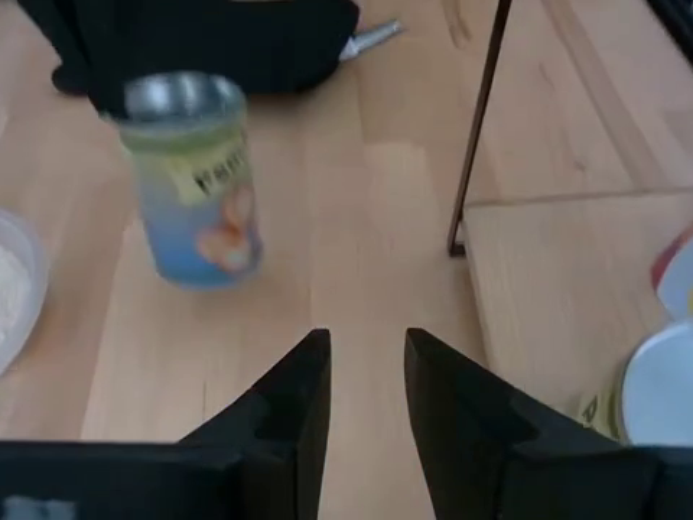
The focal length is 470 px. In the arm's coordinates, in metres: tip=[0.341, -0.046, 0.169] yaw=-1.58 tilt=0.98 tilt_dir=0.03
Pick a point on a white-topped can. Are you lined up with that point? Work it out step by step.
White-topped can: pixel (690, 392)
Where the gripper would land if lowered vertically: (365, 489)
Offset right in the image ≈ 0.088 m
Offset up in the image ≈ -0.004 m
Image right, in the arm's axes = (cos(yaw), sin(yaw)) = (cos(-1.58), sin(-1.58)) = (-0.009, -1.000)
Image up, in the arm's axes = (-sin(yaw), cos(yaw)) = (1.000, -0.009)
Move = offset right × image right + offset up × image up = 0.088 × (-0.009, -1.000) + (-0.004) × (1.000, -0.009) = (-0.005, -0.088) m
New position = tip + move = (0.341, -0.046) + (-0.005, -0.088) = (0.336, -0.134) m
Length of the move = √((-0.005)² + (-0.088)²) = 0.088 m
Lined up (within 0.02 m)? 0.088 ≥ 0.02, so no
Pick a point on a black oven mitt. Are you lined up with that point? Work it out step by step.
Black oven mitt: pixel (267, 44)
Where the gripper would land if lowered vertically: (365, 489)
Offset right in the image ≈ -0.065 m
Offset up in the image ≈ 0.354 m
Image right, in the arm's axes = (cos(yaw), sin(yaw)) = (cos(-1.58), sin(-1.58)) = (-0.009, -1.000)
Image up, in the arm's axes = (-sin(yaw), cos(yaw)) = (1.000, -0.009)
Move = offset right × image right + offset up × image up = -0.065 × (-0.009, -1.000) + 0.354 × (1.000, -0.009) = (0.355, 0.062) m
New position = tip + move = (0.341, -0.046) + (0.355, 0.062) = (0.696, 0.016) m
Length of the move = √(0.355² + 0.062²) = 0.360 m
Lined up (within 0.02 m)? 0.360 ≥ 0.02, so no
